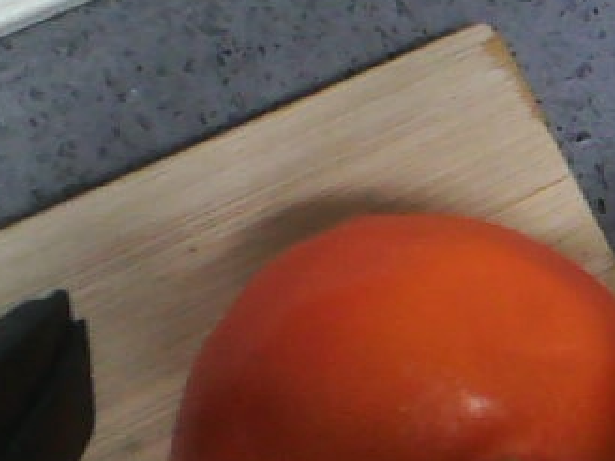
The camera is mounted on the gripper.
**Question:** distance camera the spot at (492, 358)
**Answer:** I'd say 11.1 cm.

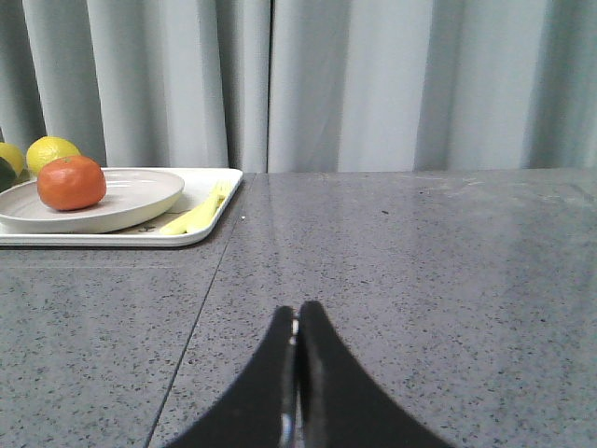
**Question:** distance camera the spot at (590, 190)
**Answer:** I'd say 61.0 cm.

